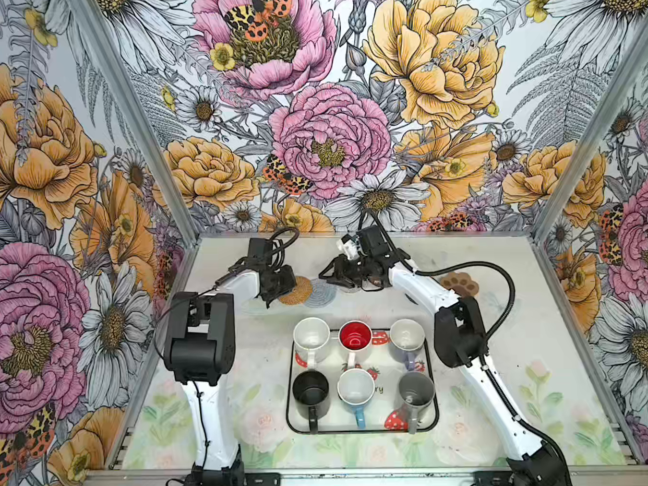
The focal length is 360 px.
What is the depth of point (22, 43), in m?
0.630
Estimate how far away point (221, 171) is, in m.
1.098
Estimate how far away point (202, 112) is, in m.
0.963
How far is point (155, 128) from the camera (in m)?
0.994
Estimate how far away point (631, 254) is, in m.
0.879
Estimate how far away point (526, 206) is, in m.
1.216
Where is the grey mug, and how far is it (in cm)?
(415, 391), 86.0 cm
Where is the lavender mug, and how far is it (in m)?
(409, 334), 0.934 m
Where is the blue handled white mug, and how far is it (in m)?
(355, 387), 0.859 m
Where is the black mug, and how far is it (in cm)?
(310, 391), 87.5 cm
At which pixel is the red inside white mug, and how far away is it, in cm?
(355, 337), 96.5 cm
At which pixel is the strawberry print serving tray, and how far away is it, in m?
(378, 393), 0.892 m
